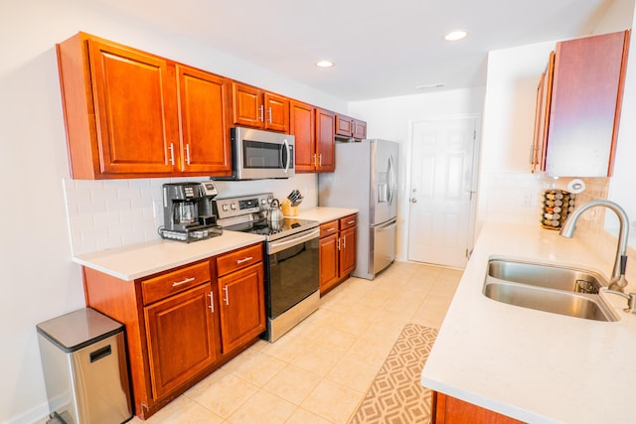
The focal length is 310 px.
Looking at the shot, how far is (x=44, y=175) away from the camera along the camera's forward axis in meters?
1.71

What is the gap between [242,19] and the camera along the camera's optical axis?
80.9 inches

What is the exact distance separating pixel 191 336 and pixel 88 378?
0.51 metres

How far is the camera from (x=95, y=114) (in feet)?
5.37

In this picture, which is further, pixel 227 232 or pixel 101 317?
pixel 227 232

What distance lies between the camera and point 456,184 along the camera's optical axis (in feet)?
13.3

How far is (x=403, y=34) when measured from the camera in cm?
229

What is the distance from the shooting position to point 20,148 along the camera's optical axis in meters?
1.62

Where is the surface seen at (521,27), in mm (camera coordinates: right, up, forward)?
(1460, 1328, 2193)

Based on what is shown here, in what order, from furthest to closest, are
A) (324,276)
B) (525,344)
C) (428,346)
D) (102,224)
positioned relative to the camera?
(324,276), (428,346), (102,224), (525,344)

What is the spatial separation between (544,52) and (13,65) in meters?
3.59

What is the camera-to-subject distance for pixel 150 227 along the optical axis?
7.25 feet

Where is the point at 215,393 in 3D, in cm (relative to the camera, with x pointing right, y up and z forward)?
(-65, -115, 193)

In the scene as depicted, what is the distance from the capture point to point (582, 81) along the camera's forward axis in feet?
5.29

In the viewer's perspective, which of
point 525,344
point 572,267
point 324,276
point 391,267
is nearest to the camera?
point 525,344

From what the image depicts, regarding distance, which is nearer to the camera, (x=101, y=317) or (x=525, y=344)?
(x=525, y=344)

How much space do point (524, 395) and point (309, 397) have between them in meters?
1.50

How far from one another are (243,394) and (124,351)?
0.75 metres

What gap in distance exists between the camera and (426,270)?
4.14 metres

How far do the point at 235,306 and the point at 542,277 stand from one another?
1909 millimetres

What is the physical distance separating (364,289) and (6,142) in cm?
317

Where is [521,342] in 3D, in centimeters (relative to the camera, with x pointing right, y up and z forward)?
(61, -39, 91)

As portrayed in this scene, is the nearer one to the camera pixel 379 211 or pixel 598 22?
pixel 598 22
